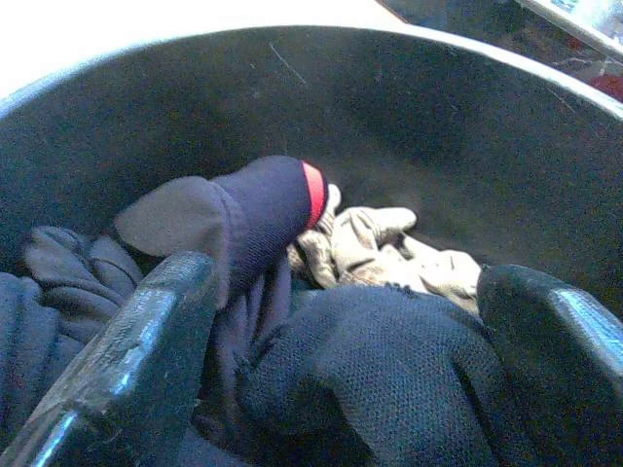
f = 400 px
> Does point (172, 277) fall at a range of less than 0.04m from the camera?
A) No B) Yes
A
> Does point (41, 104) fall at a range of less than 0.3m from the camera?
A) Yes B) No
A
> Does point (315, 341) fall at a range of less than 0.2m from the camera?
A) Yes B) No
A
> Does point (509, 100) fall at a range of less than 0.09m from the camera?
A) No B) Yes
A
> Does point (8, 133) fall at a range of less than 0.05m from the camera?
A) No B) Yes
A
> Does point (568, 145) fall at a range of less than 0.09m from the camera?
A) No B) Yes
A
